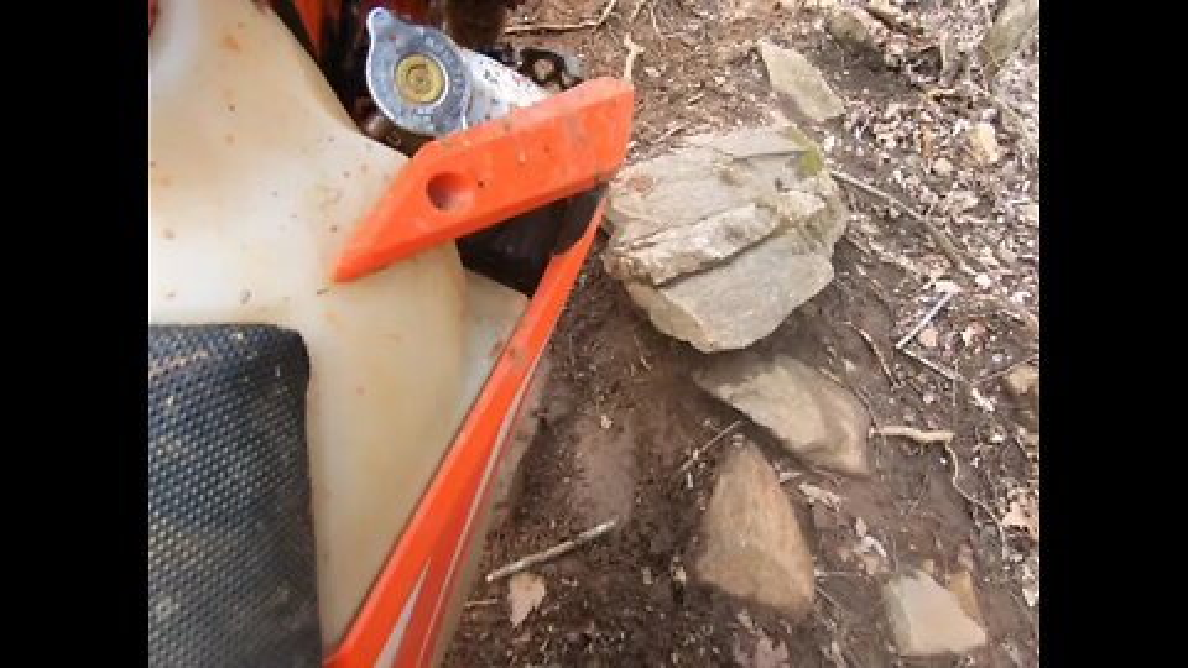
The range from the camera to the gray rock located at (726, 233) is 230.9 cm.
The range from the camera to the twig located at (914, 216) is 256.5 cm.
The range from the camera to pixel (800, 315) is 235.9 cm.
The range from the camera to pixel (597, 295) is 229.1 cm.
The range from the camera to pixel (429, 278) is 149.8 cm.
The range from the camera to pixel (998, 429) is 234.2 cm.
